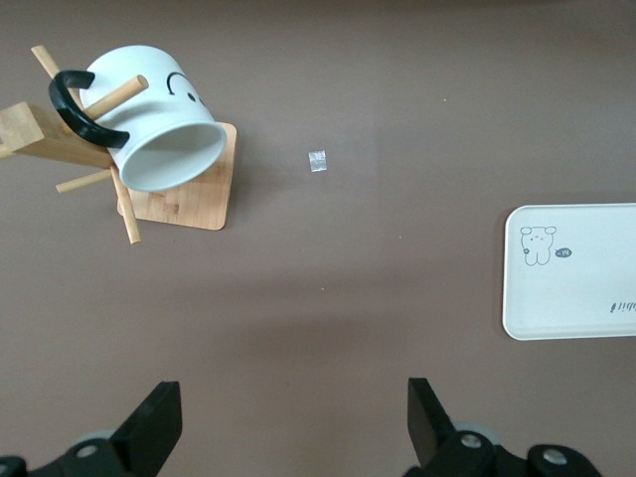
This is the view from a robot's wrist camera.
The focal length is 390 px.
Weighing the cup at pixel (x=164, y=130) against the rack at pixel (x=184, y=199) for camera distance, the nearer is the cup.
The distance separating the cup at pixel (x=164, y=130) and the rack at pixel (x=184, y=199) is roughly 298 mm.
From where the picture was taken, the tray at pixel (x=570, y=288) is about 625 mm away.
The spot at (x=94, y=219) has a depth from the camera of 577 mm.
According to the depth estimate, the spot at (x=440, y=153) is 594 mm from the camera.
